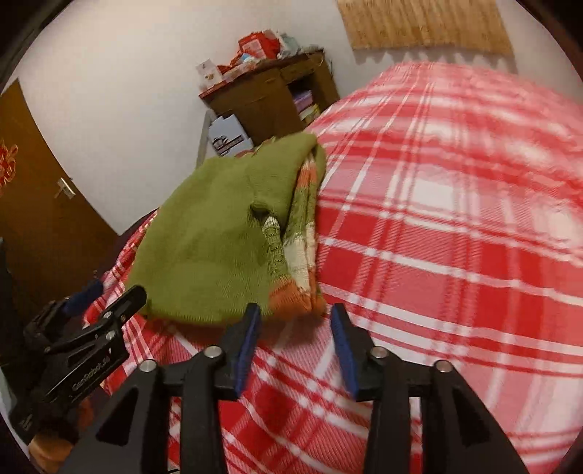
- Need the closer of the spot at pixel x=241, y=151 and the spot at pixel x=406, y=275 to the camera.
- the spot at pixel x=406, y=275
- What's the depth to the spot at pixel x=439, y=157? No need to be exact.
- 0.21 m
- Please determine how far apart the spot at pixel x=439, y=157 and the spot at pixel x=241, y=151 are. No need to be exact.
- 1.70 m
